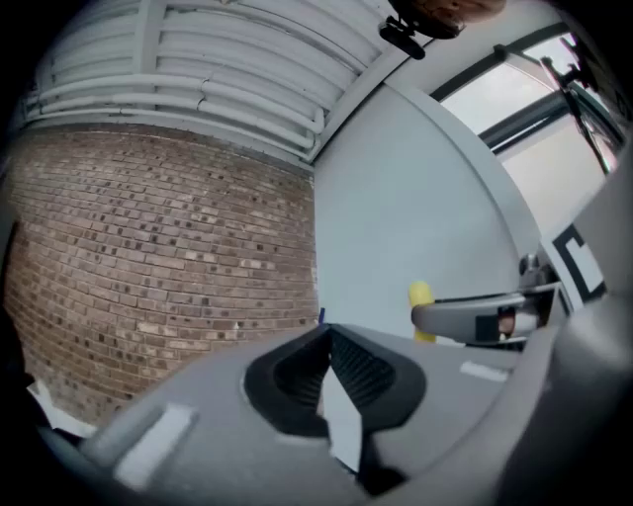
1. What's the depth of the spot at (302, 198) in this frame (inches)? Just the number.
47.0
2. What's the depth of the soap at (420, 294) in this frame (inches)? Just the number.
5.4
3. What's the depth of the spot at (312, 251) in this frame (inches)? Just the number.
42.8
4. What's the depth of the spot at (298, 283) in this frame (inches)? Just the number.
37.3
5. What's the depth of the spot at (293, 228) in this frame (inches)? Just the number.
41.6
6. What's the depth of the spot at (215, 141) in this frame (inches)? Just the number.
33.9
